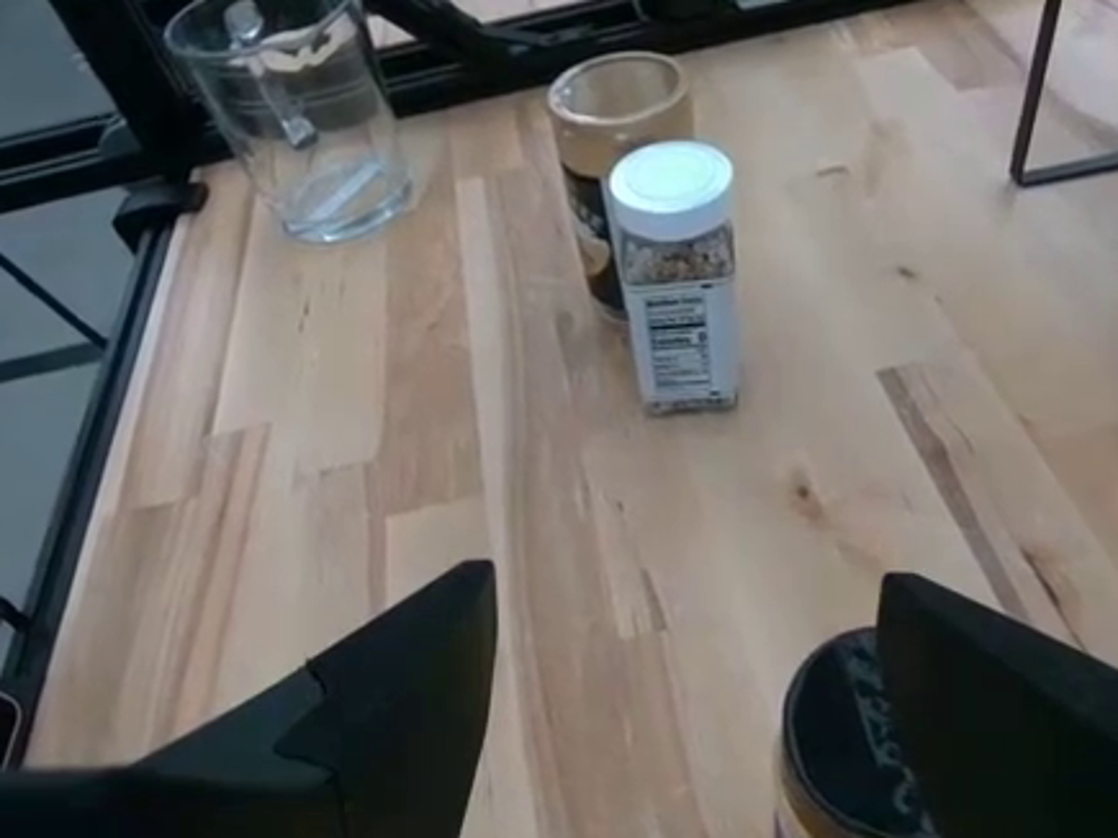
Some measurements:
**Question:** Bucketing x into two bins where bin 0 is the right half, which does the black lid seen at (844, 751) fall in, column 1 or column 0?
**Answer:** column 0

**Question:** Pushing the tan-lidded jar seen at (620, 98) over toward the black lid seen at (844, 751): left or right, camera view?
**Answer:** right

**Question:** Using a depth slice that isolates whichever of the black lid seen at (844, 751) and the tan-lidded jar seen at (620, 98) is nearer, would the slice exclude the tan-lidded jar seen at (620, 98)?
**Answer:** yes

